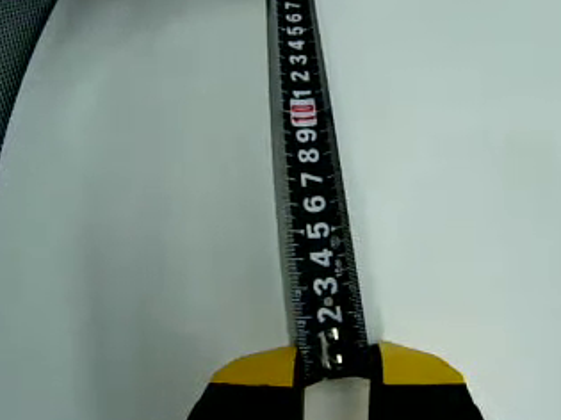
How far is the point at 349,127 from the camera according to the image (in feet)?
0.514

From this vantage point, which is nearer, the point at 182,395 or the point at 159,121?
the point at 182,395

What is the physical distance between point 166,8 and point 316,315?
0.646 ft

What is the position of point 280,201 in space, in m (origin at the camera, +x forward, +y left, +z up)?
(0.151, 0.000, 0.003)

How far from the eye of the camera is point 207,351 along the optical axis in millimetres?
138

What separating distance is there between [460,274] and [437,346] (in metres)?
0.029

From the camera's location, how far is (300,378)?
9.4 centimetres

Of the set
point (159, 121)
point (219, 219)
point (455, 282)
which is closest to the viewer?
point (455, 282)

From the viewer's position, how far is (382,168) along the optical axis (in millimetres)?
149

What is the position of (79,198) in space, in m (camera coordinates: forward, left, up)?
(0.169, 0.100, 0.003)

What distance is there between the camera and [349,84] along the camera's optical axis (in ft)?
0.536

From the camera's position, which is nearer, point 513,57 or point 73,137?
point 513,57

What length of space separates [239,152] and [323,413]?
0.111 metres

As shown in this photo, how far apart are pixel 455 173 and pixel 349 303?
0.237 ft

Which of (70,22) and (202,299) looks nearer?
(202,299)

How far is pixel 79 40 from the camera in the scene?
8.26 inches

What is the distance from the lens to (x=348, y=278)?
0.119 m

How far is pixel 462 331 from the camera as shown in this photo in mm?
125

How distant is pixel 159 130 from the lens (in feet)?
0.566

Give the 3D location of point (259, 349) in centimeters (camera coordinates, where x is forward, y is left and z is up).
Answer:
(13.5, 0.9, -5.3)

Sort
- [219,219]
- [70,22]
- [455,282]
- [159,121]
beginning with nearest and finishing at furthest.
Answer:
[455,282] → [219,219] → [159,121] → [70,22]

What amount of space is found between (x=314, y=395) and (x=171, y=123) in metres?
0.133

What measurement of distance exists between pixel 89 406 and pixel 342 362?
11.6 centimetres
